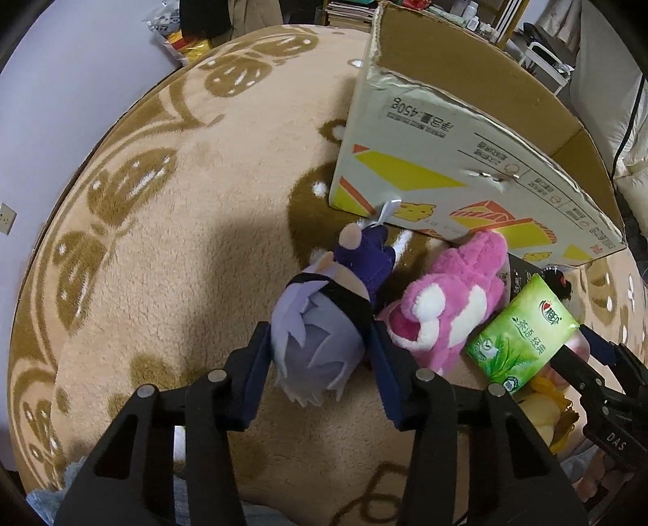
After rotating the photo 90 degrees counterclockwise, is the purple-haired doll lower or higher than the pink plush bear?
lower

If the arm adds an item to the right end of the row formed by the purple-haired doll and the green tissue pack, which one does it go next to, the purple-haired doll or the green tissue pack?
the green tissue pack

